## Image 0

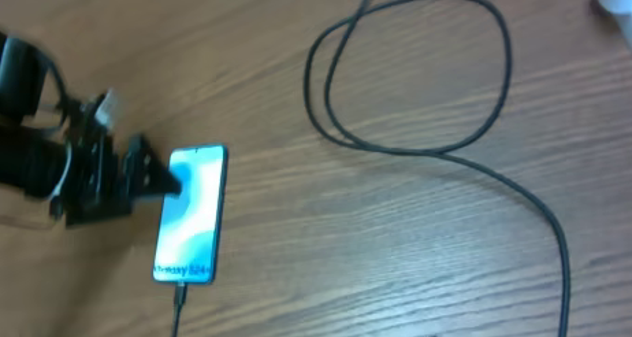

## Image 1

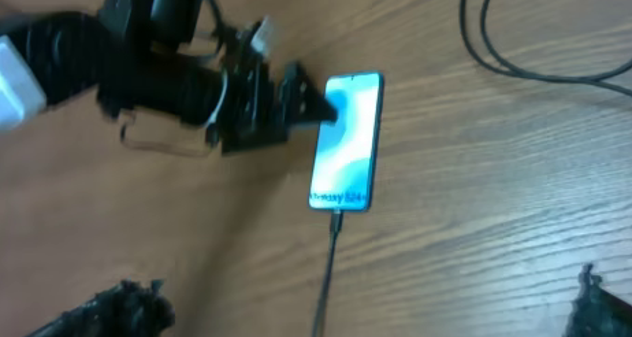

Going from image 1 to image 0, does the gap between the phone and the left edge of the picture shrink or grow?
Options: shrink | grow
shrink
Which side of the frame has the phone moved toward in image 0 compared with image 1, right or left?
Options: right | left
left
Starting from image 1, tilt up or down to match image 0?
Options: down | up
up
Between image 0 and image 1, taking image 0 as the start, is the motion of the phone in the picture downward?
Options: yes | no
no
